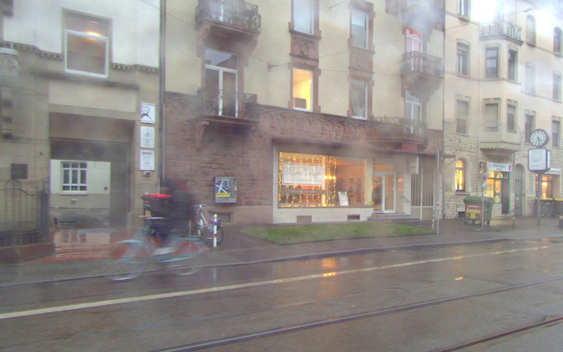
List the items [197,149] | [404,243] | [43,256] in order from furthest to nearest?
[197,149]
[404,243]
[43,256]

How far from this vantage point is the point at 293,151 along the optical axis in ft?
65.7

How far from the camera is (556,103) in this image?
32.0 metres

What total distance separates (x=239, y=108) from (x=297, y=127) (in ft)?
9.68

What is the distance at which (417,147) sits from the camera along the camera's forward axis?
78.3ft

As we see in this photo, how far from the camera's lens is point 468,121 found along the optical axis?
1034 inches

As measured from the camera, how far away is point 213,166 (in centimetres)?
1767

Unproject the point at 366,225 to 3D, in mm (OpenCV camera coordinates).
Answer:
(3242, 1805, 15860)

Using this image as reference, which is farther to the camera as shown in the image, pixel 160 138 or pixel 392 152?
pixel 392 152

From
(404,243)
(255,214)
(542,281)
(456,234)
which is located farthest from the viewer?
(255,214)

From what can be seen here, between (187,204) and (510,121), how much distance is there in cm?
2555

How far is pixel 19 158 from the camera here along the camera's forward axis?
14157 millimetres

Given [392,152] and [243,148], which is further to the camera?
[392,152]

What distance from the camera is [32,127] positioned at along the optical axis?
1443 cm

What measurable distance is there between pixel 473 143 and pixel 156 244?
2378 centimetres

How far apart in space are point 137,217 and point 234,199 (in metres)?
3.97

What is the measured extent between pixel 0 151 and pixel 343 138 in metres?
13.9

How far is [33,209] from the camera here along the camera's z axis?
14.3 meters

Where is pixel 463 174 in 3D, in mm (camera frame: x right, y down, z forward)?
(11554, -63, 26185)

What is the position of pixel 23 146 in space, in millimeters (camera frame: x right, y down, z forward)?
(-8202, -880, 14226)

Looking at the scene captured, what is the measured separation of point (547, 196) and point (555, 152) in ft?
15.0

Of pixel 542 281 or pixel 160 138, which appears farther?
pixel 160 138

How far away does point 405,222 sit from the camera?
58.2 ft
